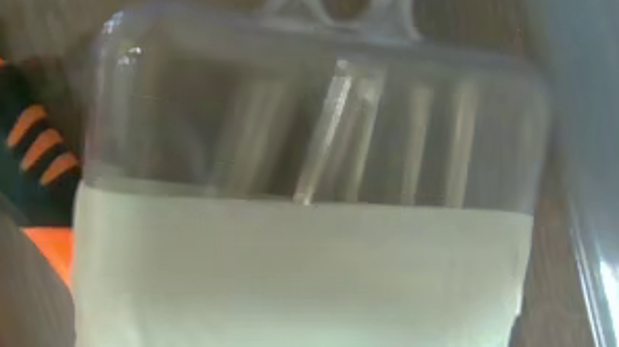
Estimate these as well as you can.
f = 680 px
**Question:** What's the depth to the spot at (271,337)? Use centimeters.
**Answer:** 9.2 centimeters

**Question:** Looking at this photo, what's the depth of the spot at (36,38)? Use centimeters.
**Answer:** 12.4 centimeters

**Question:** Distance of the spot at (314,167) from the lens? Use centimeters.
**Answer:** 9.4 centimeters

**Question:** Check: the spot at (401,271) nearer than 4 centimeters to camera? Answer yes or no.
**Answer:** no

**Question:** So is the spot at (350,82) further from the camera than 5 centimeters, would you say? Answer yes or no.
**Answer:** yes

